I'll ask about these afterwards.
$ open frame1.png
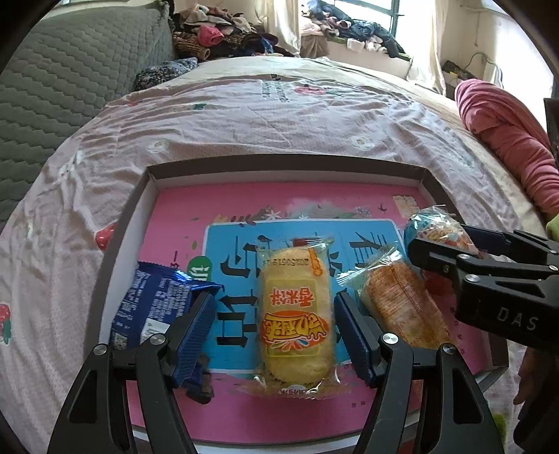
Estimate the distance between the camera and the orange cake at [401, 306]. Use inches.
I'd estimate 4.3 inches.
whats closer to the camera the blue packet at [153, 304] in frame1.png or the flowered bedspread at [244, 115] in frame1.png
The nearer one is the blue packet.
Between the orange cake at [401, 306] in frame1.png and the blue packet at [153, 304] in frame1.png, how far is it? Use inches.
Roughly 5.9 inches in a straight line.
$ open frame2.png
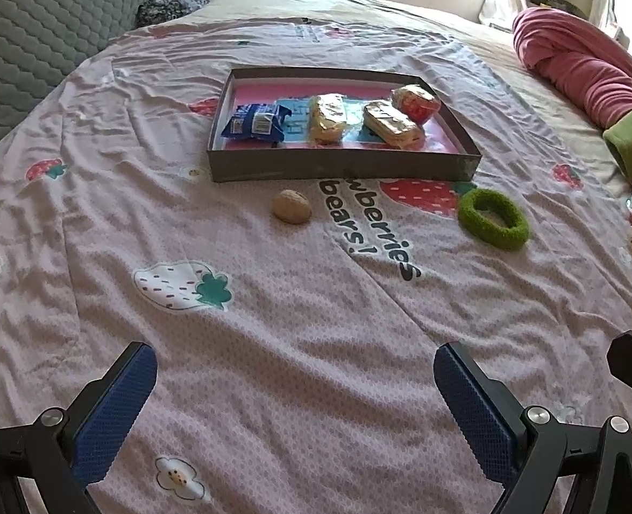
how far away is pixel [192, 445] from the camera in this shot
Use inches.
The depth is 6.4 inches.
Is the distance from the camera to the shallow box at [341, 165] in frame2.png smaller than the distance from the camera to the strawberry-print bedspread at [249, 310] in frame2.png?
no
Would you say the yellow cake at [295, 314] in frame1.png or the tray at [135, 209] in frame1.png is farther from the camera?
I think the tray.
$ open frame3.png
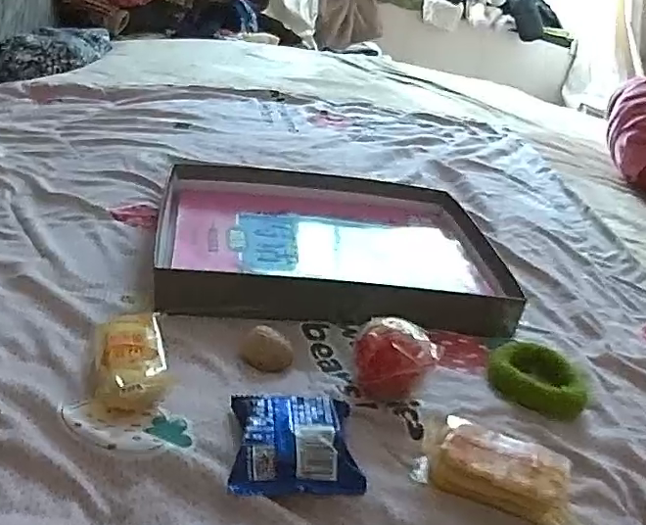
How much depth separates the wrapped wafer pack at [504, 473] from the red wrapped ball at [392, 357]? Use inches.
Close to 2.4 inches.
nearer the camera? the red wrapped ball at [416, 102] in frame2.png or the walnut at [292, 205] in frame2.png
The closer one is the walnut.
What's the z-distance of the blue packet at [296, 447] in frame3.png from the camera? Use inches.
I'd estimate 12.0 inches.
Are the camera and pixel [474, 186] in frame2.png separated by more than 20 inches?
no
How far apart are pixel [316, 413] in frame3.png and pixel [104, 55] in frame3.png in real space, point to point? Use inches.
About 56.7 inches.
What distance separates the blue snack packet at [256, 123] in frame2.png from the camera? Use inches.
13.8 inches, roughly.
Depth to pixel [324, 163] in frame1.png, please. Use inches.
It's roughly 7.8 inches from the lens.
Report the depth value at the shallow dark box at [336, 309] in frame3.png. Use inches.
I'd estimate 18.5 inches.
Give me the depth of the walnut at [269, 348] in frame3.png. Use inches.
Its depth is about 16.0 inches.
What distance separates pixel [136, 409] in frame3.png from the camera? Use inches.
13.3 inches.
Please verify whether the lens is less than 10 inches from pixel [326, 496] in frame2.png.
yes
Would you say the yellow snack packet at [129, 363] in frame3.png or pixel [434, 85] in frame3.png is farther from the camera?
Pixel [434, 85] in frame3.png is more distant.
